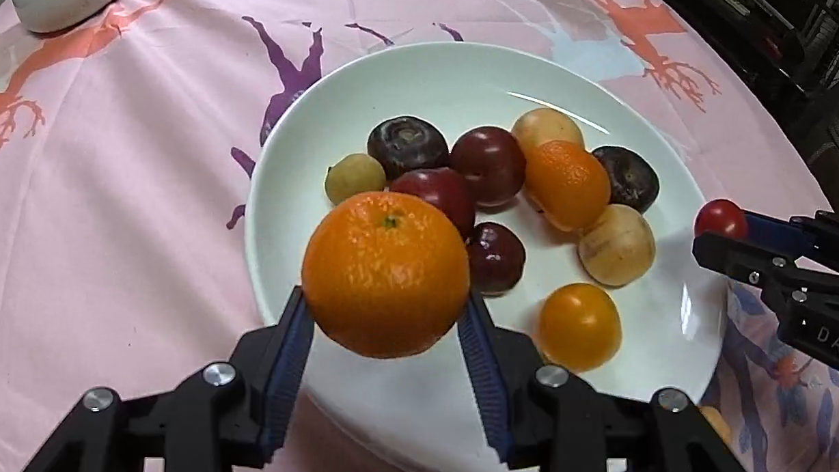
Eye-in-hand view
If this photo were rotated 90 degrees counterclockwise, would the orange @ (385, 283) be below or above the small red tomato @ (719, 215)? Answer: below
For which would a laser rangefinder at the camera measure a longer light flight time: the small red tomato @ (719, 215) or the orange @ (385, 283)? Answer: the small red tomato
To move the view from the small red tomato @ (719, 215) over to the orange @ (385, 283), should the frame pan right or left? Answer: left
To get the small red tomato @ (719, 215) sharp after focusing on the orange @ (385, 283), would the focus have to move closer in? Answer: no
